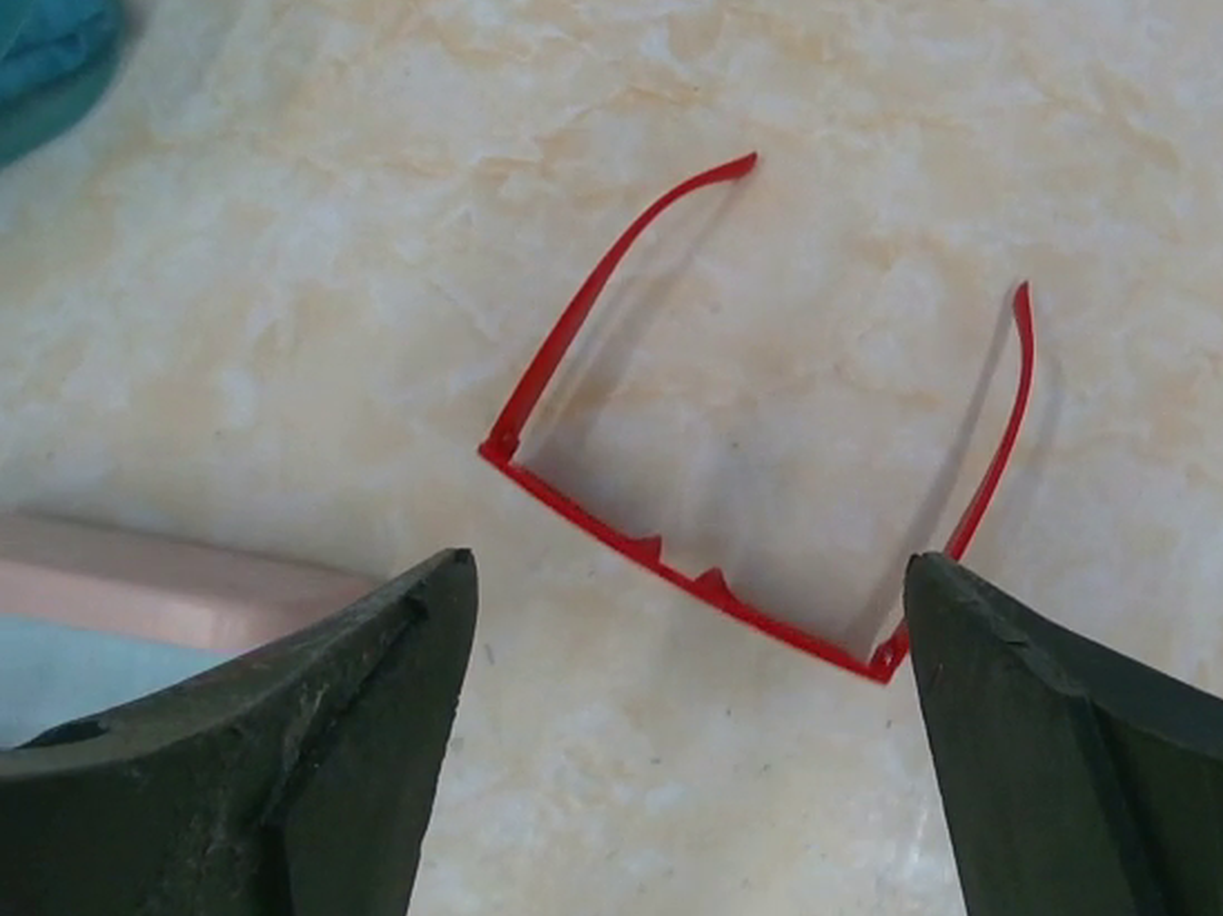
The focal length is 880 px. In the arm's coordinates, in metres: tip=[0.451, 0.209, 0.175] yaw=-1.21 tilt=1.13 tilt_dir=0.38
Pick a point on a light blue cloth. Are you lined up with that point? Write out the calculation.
Light blue cloth: pixel (61, 674)
Where the gripper would land if lowered vertically: (713, 615)
Error right in the image ≈ -0.227 m
Error up in the image ≈ -0.021 m
Image right, in the arm's axes = (cos(yaw), sin(yaw)) = (cos(-1.21), sin(-1.21)) = (0.353, -0.936)
Image up, in the arm's axes = (-sin(yaw), cos(yaw)) = (0.936, 0.353)
Move = error right × image right + error up × image up = -0.227 × (0.353, -0.936) + (-0.021) × (0.936, 0.353) = (-0.100, 0.205) m
Target = tip + move = (0.451, 0.209) + (-0.100, 0.205) = (0.351, 0.414) m
Distance to move = √((-0.100)² + 0.205²) = 0.228 m
Lined up (within 0.02 m)? 0.228 ≥ 0.02, so no
